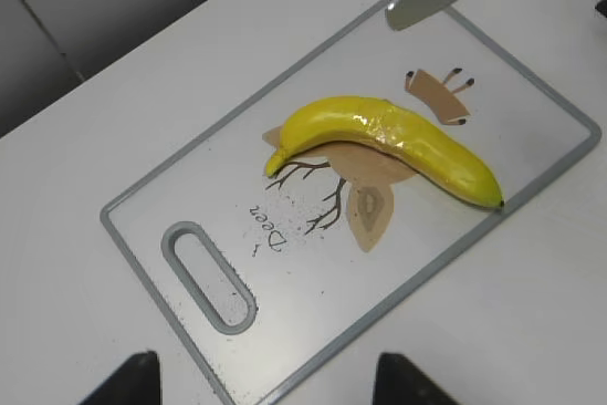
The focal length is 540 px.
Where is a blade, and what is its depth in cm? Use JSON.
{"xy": [411, 16], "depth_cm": 49.1}
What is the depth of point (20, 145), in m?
0.53
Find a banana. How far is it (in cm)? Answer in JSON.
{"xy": [372, 122], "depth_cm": 43.2}
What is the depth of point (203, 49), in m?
0.53
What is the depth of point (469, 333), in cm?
40.9
